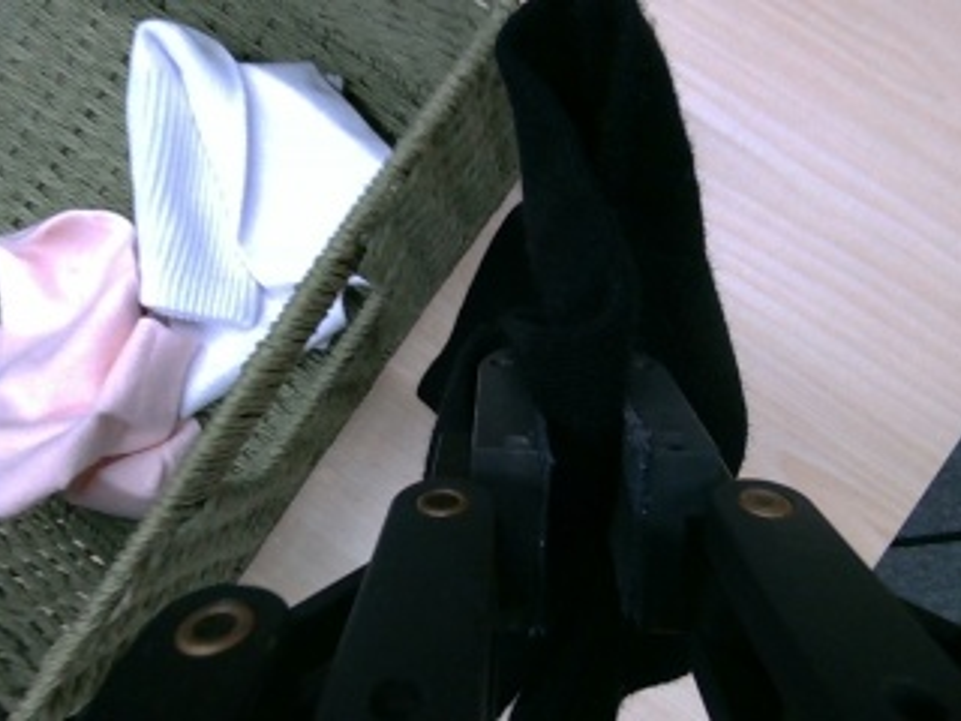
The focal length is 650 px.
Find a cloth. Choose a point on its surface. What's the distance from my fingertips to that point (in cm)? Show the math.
Where the fingertips would meet: at (560, 410), depth ≈ 11.2 cm
Cloth: at (88, 440), depth ≈ 24.8 cm
Forward = object depth - fingertip depth = 24.8 - 11.2 = 13.6 cm
Right of the fingertips ≈ -17.0 cm
Down from the fingertips ≈ 2.2 cm
Distance = √(forward² + right² + down²) = √(13.6² + (-17.0)² + 2.2²) = 21.9 cm
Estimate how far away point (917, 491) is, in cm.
28.2
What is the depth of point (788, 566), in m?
0.06
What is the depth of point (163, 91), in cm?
26.3
